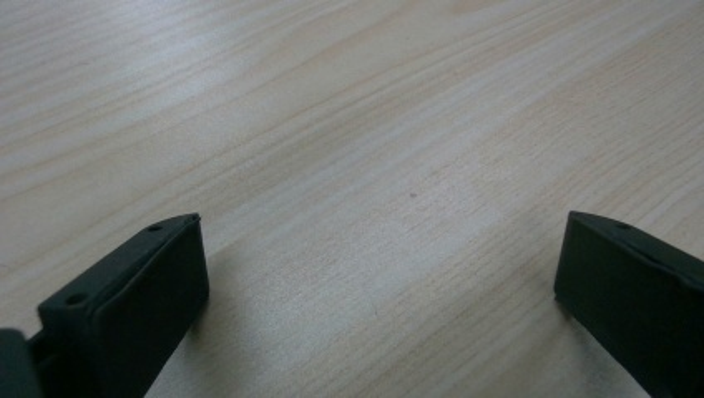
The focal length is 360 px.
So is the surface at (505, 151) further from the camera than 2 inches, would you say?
Yes
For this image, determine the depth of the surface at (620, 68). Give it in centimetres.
I'd estimate 14.3 centimetres.
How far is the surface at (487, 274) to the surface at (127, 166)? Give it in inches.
~4.8 inches
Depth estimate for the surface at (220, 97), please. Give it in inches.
Somewhere near 5.2 inches.
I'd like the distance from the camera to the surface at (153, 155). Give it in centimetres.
I'd say 12.2 centimetres.
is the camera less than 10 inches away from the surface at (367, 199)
Yes
